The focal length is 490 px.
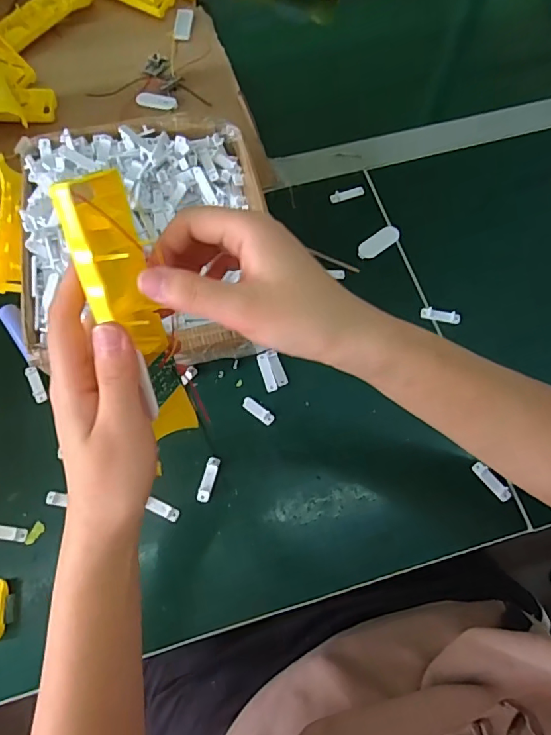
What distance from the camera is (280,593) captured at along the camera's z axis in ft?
1.299

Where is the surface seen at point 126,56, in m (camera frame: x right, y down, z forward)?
(-0.185, -0.388, 0.613)

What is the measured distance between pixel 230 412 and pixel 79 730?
0.244 metres

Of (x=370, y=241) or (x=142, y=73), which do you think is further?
(x=142, y=73)

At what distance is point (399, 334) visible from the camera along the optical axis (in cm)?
25.6

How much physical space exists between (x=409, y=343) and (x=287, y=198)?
32.6 centimetres

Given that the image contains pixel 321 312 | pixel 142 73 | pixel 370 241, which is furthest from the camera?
pixel 142 73

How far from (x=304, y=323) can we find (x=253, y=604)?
261mm

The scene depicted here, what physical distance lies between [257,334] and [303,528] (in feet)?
0.741

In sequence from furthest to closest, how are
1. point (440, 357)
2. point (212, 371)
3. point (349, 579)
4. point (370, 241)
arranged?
point (370, 241)
point (212, 371)
point (349, 579)
point (440, 357)

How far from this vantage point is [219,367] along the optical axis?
456 millimetres

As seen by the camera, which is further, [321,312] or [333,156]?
[333,156]

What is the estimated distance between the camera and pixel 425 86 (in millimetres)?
1022

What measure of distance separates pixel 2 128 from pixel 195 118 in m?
0.238

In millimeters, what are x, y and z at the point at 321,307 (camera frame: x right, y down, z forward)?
(23, -29, 242)

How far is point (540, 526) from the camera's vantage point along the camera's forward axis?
0.399 meters

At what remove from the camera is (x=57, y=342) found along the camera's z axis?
24.4cm

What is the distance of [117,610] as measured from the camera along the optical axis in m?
0.278

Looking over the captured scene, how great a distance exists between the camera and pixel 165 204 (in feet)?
1.508

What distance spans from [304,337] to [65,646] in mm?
208

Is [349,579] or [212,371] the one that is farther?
[212,371]

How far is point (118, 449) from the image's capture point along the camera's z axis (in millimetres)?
245

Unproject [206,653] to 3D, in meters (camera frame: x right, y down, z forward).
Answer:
(-0.064, 0.268, 0.460)
